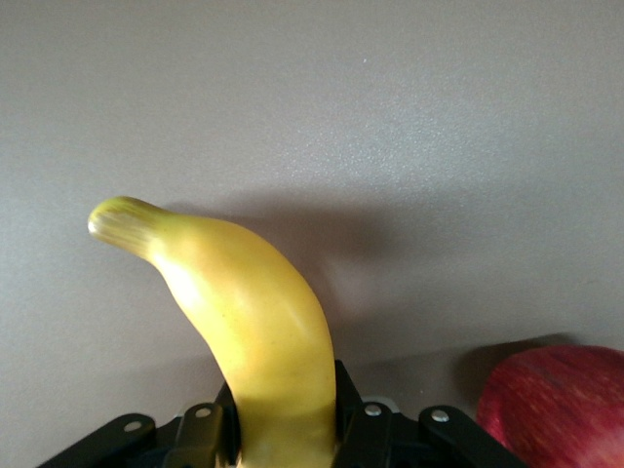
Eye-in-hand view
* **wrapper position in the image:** No wrapper visible
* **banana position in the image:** (255, 332)
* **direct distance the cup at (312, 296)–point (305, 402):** No cup in view
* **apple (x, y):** (556, 404)
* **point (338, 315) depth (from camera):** 159 mm
